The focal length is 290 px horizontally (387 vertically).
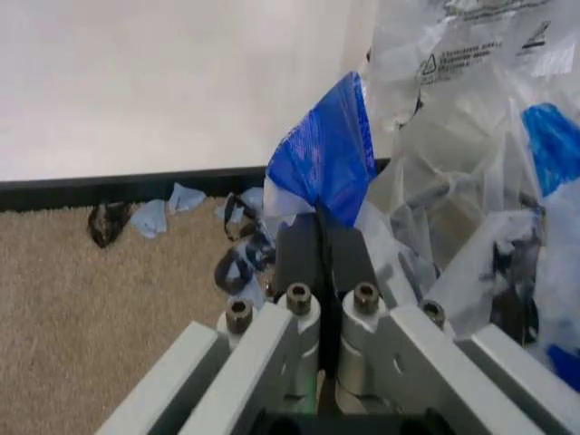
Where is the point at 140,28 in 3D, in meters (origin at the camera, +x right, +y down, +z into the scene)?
(-0.162, -0.159, 0.326)

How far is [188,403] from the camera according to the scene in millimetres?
66

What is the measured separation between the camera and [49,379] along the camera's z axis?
385 millimetres

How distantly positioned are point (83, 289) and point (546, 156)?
21.32 inches

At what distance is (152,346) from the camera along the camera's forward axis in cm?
41.6

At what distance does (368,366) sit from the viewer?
87 millimetres

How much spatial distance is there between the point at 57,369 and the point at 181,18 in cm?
37.4

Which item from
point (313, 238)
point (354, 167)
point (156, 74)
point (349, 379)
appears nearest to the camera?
point (349, 379)

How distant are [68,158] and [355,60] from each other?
42.2 centimetres

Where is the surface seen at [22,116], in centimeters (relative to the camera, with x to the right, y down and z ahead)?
(-33.5, -9.8, 37.2)

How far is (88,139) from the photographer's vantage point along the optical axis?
1.345 feet

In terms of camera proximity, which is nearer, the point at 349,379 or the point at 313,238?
the point at 349,379

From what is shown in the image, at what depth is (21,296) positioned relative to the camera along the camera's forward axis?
0.423 m

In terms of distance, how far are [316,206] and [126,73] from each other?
1.096ft

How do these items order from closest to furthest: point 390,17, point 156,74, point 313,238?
point 313,238 < point 390,17 < point 156,74

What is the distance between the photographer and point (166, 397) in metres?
0.061

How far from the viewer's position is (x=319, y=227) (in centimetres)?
12.1

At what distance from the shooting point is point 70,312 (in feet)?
1.382

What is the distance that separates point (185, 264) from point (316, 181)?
387mm

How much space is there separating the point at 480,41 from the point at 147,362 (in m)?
0.517

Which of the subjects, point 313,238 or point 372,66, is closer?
point 313,238

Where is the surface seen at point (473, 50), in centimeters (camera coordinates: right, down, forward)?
(21.5, -14.6, 33.6)
